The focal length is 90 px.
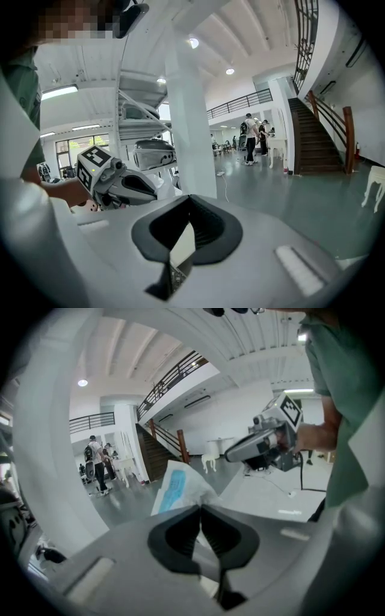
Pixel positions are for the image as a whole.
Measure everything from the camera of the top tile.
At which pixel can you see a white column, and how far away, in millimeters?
(188, 120), 637 millimeters

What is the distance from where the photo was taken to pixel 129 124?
2.330 ft

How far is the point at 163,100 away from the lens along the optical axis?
113.8 cm

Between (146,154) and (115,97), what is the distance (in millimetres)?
525

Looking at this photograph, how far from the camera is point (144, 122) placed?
72.0 cm

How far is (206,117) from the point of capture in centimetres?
76.1

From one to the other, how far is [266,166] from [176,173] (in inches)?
100.64

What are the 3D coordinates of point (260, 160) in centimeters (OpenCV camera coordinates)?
(250.8, 35.1, 286.1)

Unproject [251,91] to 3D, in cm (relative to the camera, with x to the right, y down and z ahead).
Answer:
(380.5, -382.0, 458.4)

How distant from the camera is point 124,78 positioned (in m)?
0.567

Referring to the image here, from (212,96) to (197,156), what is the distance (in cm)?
761.6

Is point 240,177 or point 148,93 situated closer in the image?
point 148,93

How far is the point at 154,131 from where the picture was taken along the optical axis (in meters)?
1.199

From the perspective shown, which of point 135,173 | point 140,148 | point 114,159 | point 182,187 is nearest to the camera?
point 114,159

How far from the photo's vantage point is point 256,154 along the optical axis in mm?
3894

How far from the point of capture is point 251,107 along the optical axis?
4770 mm

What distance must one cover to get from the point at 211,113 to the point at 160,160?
7.387 meters

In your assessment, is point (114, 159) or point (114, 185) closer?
point (114, 185)
